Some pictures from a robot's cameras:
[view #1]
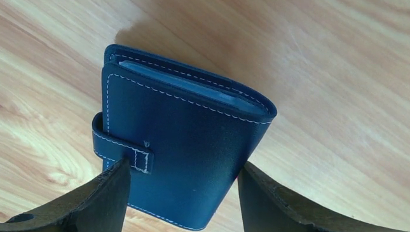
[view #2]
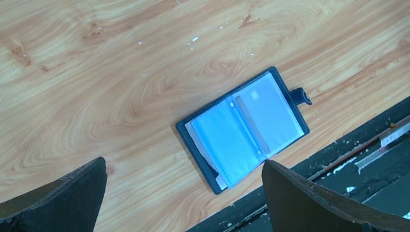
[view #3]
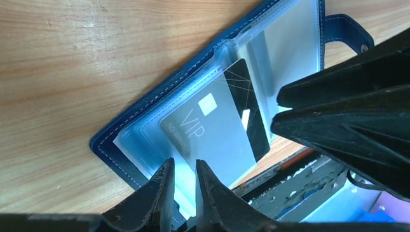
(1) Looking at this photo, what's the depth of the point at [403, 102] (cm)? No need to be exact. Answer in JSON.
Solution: {"answer_cm": 12}
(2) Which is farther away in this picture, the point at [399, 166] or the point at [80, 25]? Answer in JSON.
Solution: {"answer": "point at [399, 166]"}
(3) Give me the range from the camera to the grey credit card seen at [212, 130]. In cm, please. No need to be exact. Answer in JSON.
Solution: {"answer_cm": 15}
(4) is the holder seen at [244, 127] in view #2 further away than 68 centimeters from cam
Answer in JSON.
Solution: {"answer": false}
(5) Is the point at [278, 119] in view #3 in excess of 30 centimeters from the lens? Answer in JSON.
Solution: {"answer": false}
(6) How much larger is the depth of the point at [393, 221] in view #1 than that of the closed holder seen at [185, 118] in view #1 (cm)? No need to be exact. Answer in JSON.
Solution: {"answer_cm": 8}
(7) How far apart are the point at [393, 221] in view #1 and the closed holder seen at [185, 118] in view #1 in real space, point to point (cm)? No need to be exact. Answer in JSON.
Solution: {"answer_cm": 18}
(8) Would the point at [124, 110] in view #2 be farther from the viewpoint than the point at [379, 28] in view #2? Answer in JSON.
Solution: {"answer": false}
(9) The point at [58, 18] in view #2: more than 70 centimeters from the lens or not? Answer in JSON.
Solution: {"answer": false}
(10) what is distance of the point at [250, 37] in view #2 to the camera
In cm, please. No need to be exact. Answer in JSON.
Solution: {"answer_cm": 38}
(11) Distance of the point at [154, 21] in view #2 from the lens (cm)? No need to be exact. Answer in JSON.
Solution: {"answer_cm": 35}
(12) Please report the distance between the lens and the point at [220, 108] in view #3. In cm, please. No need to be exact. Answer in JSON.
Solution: {"answer_cm": 15}
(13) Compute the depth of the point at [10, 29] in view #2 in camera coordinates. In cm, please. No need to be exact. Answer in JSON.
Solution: {"answer_cm": 31}
